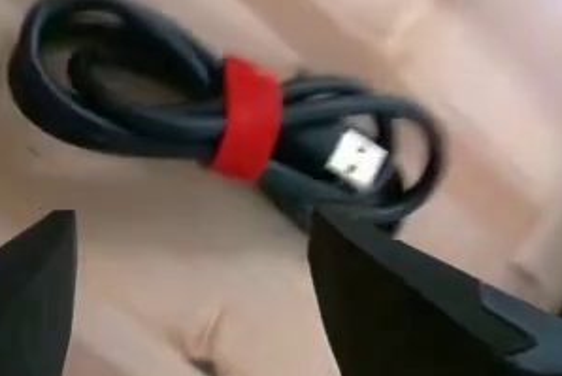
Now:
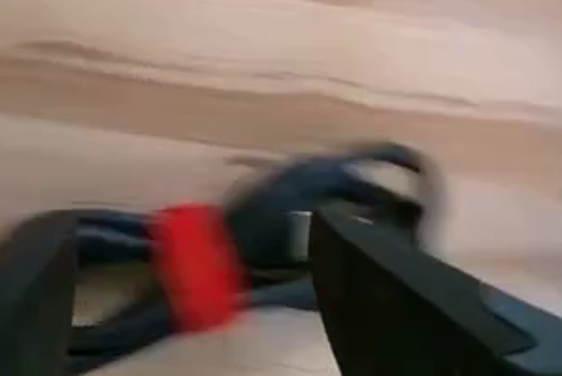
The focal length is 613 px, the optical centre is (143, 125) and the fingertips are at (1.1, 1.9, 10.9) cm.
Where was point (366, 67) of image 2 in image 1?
[427, 57]
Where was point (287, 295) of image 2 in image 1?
[299, 192]
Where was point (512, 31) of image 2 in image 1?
[537, 106]
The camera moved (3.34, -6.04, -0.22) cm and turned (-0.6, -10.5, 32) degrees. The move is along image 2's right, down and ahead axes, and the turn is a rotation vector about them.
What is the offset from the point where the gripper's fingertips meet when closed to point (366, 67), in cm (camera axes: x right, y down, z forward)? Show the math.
Same point in image 1: (427, 57)
Lens distortion: small
Corrected for the turn = (427, 57) rotated by (0.6, 10.5, -32) degrees = (479, -144)
Shift in y = -144 - 67 = -211 px
Pixels from centre = -144 - 125 = -269 px
Depth = (focal length * move down - pixels from centre * move ahead) / shift = (613 * (-6.04) - (-269) * (-0.22)) / (-211) = (-3702.52 - 59.18) / (-211) = -3761.7 / (-211) = 17.8 cm
Right of the camera = (x - centre x) * depth / focal length = (366 - 143) * 17.8 / 613 = 6.5 cm
Down from the camera = (y - centre y) * depth / focal length = (67 - 125) * 17.8 / 613 = -1.7 cm
From the fingertips = (right, down, depth) - fingertips = (6.5, -1.7, 17.8) - (1.1, 1.9, 10.9) = (5.4, -3.6, 6.9) cm
Between the fingers? no
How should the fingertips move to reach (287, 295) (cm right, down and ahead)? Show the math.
Same point in image 1: (299, 192)
Lens distortion: small
Corrected for the turn = (299, 192) rotated by (0.6, 10.5, -32) degrees = (431, 59)
Shift in y = 59 - 295 = -236 px
Pixels from centre = 59 - 125 = -66 px
Depth = (focal length * move down - pixels from centre * move ahead) / shift = (613 * (-6.04) - (-66) * (-0.22)) / (-236) = (-3702.52 - 14.52) / (-236) = -3717.04 / (-236) = 15.8 cm
Right of the camera = (x - centre x) * depth / focal length = (287 - 143) * 15.8 / 613 = 3.7 cm
Down from the camera = (y - centre y) * depth / focal length = (295 - 125) * 15.8 / 613 = 4.4 cm
From the fingertips = (right, down, depth) - fingertips = (3.7, 4.4, 15.8) - (1.1, 1.9, 10.9) = (2.6, 2.5, 4.9) cm
Between the fingers? no
